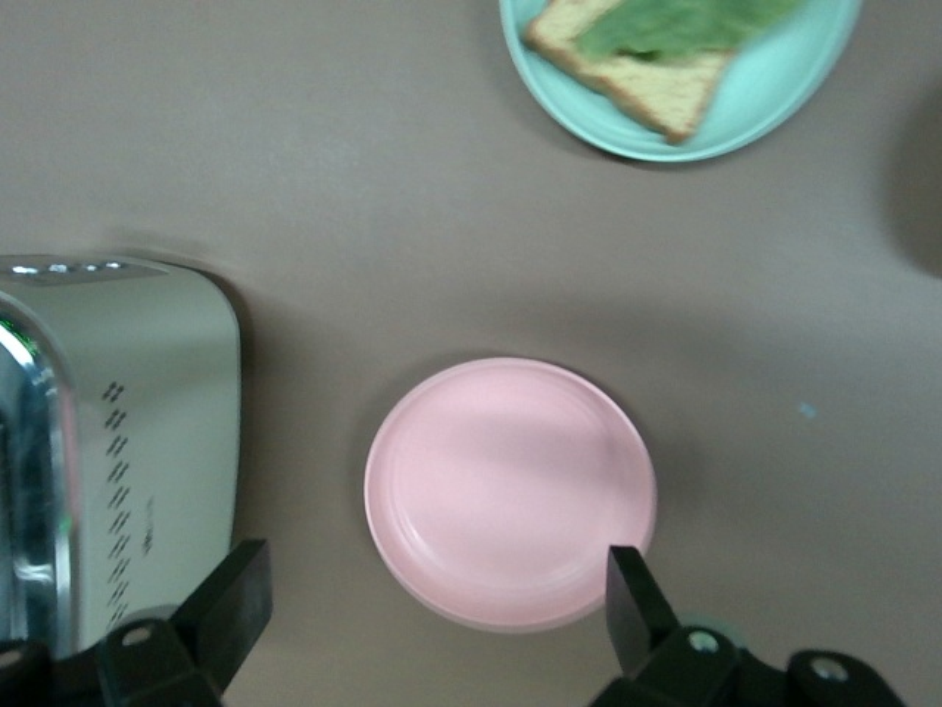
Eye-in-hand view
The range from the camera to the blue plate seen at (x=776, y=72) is 33.8 cm.
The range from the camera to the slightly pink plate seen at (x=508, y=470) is 41.0 cm.
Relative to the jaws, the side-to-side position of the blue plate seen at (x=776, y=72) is 19.0 cm to the right.
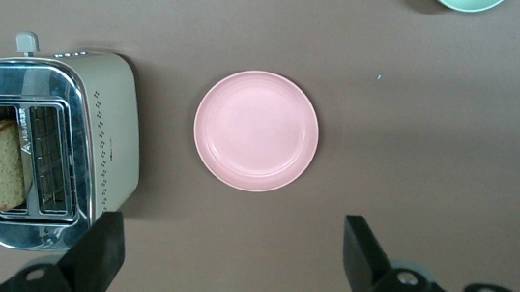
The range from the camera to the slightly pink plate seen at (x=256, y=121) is 61.4 cm.
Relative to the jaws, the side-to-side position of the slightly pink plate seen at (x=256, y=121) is 0.7 cm to the right.
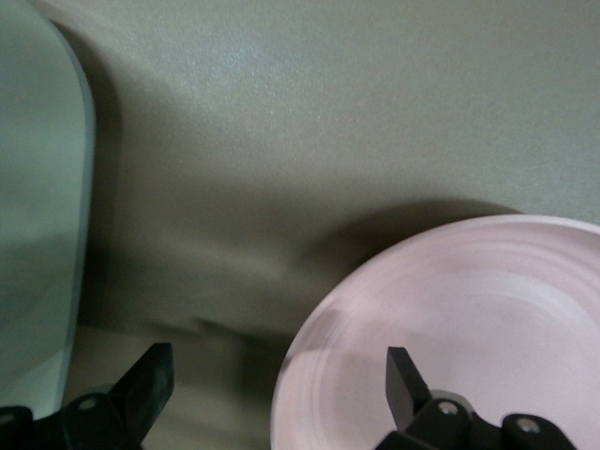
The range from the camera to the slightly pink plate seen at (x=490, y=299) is 16.8 cm.
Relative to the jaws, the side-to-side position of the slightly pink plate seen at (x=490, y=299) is 9.8 cm to the right.
